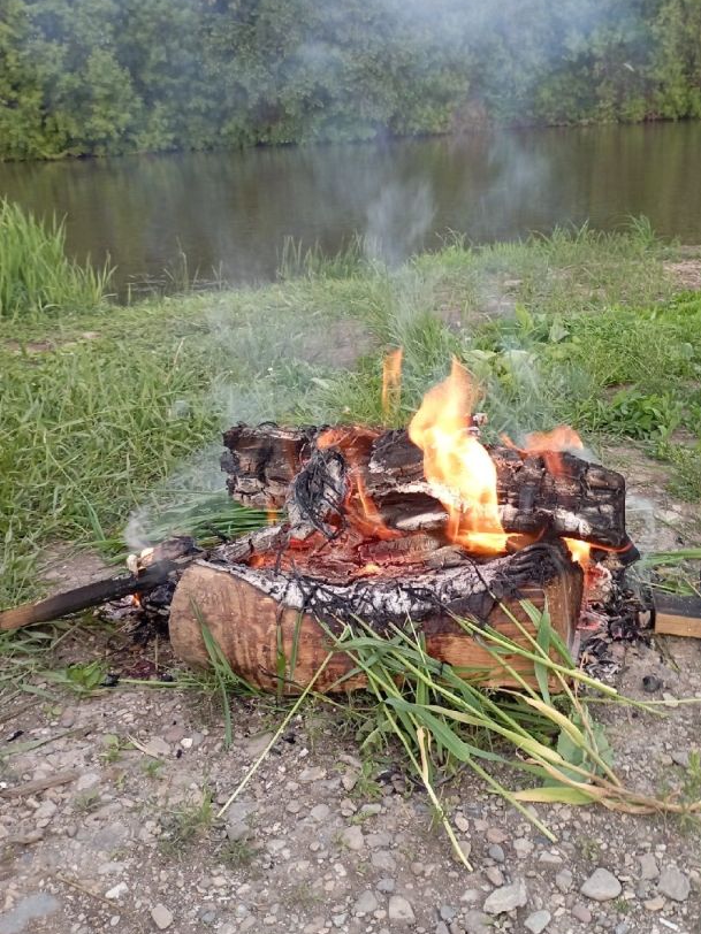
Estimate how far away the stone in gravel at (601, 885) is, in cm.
70.5
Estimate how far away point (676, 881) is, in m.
0.70
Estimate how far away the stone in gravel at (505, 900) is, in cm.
69.8
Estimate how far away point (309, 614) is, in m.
0.88
